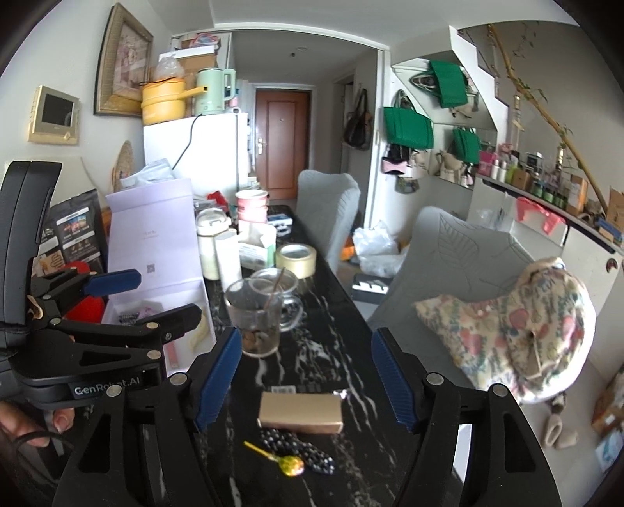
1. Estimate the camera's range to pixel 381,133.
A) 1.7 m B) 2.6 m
A
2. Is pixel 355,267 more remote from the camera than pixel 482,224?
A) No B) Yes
B
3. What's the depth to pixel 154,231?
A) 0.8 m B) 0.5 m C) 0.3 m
B
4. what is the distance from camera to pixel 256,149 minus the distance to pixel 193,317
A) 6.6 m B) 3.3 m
B
